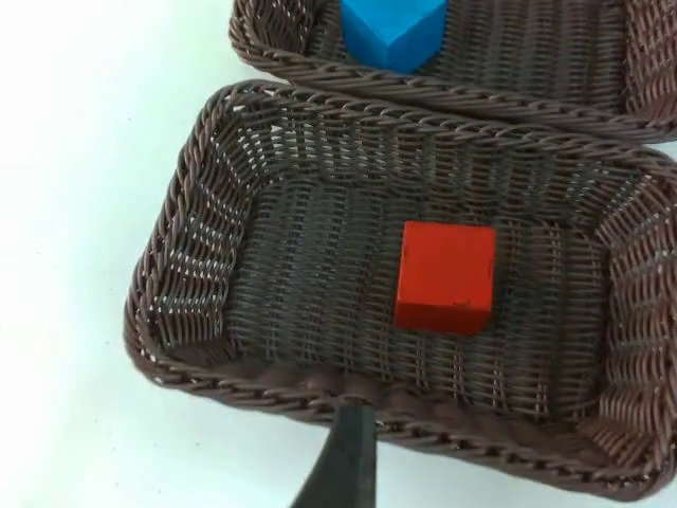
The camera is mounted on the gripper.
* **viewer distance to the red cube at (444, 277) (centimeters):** 34
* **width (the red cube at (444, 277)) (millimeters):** 50
